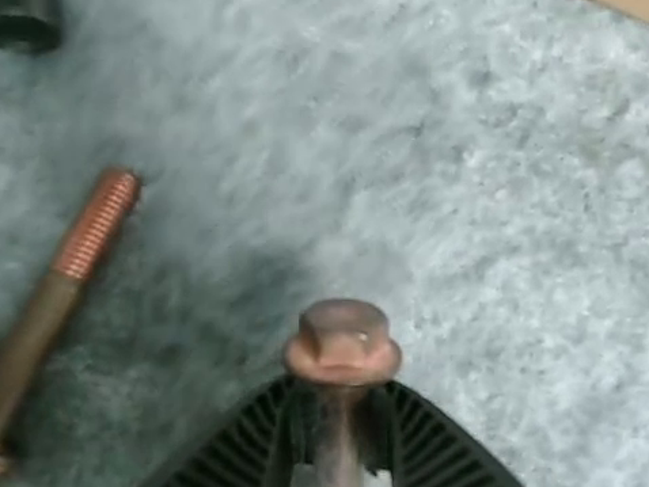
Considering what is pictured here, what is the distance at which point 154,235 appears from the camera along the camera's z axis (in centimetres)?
14.7

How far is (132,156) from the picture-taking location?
0.152 metres

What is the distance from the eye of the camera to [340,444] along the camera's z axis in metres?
0.111

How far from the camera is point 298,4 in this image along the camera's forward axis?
6.41 inches

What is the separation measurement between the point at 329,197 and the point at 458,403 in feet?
0.189

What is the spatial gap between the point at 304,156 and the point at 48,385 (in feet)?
0.254

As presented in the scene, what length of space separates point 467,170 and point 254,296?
61mm

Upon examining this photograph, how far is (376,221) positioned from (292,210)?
0.020m

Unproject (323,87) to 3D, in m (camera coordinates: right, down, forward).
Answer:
(0.000, -0.039, 0.157)

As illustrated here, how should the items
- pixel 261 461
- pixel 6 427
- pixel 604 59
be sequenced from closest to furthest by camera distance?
pixel 261 461, pixel 6 427, pixel 604 59

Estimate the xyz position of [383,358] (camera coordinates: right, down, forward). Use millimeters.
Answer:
(10, 21, 108)

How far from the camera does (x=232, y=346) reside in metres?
0.141

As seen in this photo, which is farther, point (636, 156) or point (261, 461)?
point (636, 156)

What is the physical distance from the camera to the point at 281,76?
0.516 ft

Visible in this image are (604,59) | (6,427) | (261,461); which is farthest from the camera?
(604,59)

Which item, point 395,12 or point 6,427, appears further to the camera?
point 395,12

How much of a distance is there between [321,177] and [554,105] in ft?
0.209

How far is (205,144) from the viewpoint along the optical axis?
152 mm

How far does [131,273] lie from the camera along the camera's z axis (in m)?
0.145

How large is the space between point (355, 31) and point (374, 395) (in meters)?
0.096

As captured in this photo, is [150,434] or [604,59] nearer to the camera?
[150,434]

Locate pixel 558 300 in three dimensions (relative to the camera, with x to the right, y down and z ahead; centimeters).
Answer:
(5.6, 1.4, 14.3)

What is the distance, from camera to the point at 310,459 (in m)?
0.115
